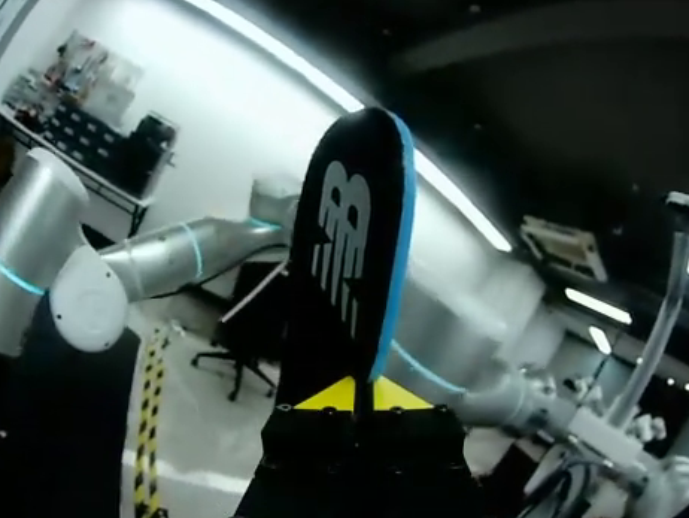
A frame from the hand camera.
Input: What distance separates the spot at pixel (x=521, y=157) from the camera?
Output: Its depth is about 3.08m.
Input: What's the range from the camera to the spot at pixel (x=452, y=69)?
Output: About 2.56m.
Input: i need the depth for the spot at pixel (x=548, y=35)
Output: Approximately 1.20m.
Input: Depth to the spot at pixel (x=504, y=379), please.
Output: It's 0.40m away.
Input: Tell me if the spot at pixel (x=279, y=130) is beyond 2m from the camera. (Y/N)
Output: Y
